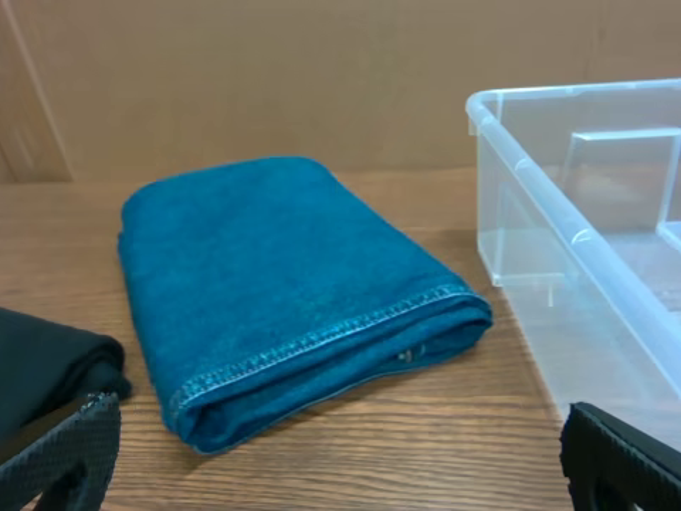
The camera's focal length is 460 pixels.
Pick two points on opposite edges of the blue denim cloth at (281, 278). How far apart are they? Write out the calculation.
Real size ≈ 19.9 cm
Endpoints: (140, 336), (397, 231)
Size in pixels = sqrt((397 - 140)^2 + (336 - 231)^2) = 278 px
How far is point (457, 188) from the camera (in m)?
0.544
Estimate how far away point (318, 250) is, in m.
0.341
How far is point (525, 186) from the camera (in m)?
0.248
